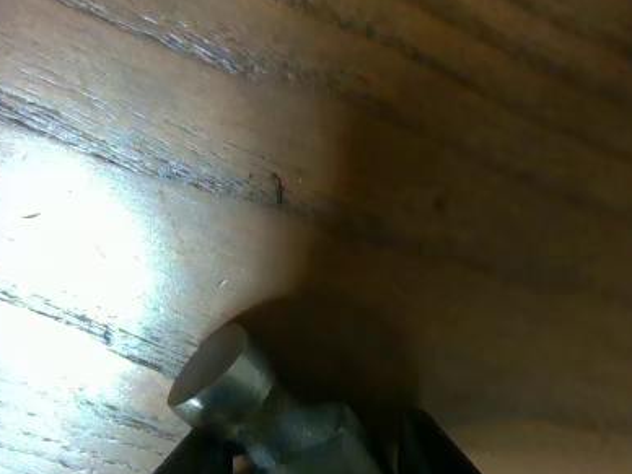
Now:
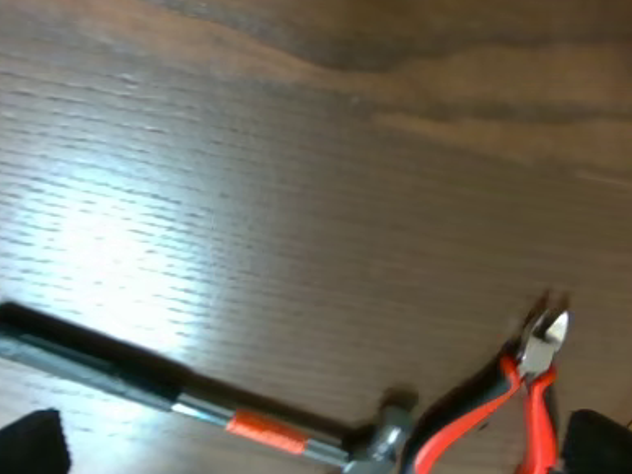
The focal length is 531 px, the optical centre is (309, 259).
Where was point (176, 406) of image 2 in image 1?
out of view
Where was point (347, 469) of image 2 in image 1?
out of view
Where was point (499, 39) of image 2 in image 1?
[548, 413]
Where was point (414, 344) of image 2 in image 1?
out of view
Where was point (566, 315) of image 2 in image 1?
out of view
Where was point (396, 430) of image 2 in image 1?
out of view
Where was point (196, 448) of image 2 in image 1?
out of view
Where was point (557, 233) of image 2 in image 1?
out of view
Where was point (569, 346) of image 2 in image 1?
out of view
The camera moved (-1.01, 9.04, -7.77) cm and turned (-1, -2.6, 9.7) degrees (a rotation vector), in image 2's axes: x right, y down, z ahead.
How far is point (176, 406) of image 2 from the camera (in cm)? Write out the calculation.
In image 1: out of view, so can't triangulate
Estimated depth ≈ 22.4 cm
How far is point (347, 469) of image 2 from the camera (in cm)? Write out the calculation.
In image 1: out of view, so can't triangulate
Estimated depth ≈ 24.4 cm
